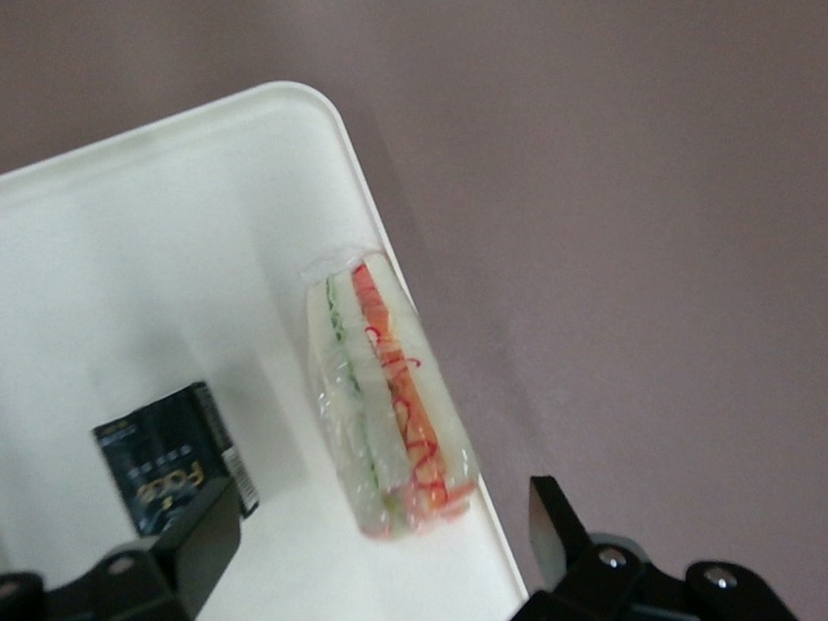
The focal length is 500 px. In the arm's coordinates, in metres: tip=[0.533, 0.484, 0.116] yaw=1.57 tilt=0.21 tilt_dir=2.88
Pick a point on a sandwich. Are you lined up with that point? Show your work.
Sandwich: pixel (390, 403)
Going straight down, the gripper lands at: (391, 433)
Gap right in the picture ≈ 0.000 m
Gap up in the picture ≈ 0.015 m
Picture right, in the arm's axes = (cos(yaw), sin(yaw)) = (cos(1.57), sin(1.57)) = (0.001, 1.000)
Picture up, in the arm's axes = (-sin(yaw), cos(yaw)) = (-1.000, 0.001)
Move = gap right * picture right + gap up * picture up = 0.000 * (0.001, 1.000) + 0.015 * (-1.000, 0.001) = (-0.015, 0.000) m
Goal = tip + move = (0.533, 0.484) + (-0.015, 0.000) = (0.518, 0.484) m
Distance to move = sqrt((-0.015)^2 + 0.000^2) = 0.015 m
Lined up (within 0.02 m)? 0.015 < 0.02, so yes
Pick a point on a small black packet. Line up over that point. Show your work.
Small black packet: pixel (170, 458)
Going straight down, the gripper lands at: (391, 433)
Gap right in the picture ≈ -0.111 m
Gap up in the picture ≈ -0.011 m
Picture right, in the arm's axes = (cos(yaw), sin(yaw)) = (cos(1.57), sin(1.57)) = (0.001, 1.000)
Picture up, in the arm's axes = (-sin(yaw), cos(yaw)) = (-1.000, 0.001)
Move = gap right * picture right + gap up * picture up = -0.111 * (0.001, 1.000) + (-0.011) * (-1.000, 0.001) = (0.011, -0.111) m
Goal = tip + move = (0.533, 0.484) + (0.011, -0.111) = (0.544, 0.373) m
Distance to move = sqrt(0.011^2 + (-0.111)^2) = 0.112 m
Lined up before moving (within 0.02 m)? 0.112 >= 0.02, so no
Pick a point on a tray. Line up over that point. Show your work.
Tray: pixel (157, 259)
Going straight down, the gripper lands at: (391, 433)
Gap right in the picture ≈ -0.132 m
Gap up in the picture ≈ 0.094 m
Picture right, in the arm's axes = (cos(yaw), sin(yaw)) = (cos(1.57), sin(1.57)) = (0.001, 1.000)
Picture up, in the arm's axes = (-sin(yaw), cos(yaw)) = (-1.000, 0.001)
Move = gap right * picture right + gap up * picture up = -0.132 * (0.001, 1.000) + 0.094 * (-1.000, 0.001) = (-0.094, -0.132) m
Goal = tip + move = (0.533, 0.484) + (-0.094, -0.132) = (0.439, 0.352) m
Distance to move = sqrt((-0.094)^2 + (-0.132)^2) = 0.162 m
Lined up before moving (within 0.02 m)? 0.162 >= 0.02, so no
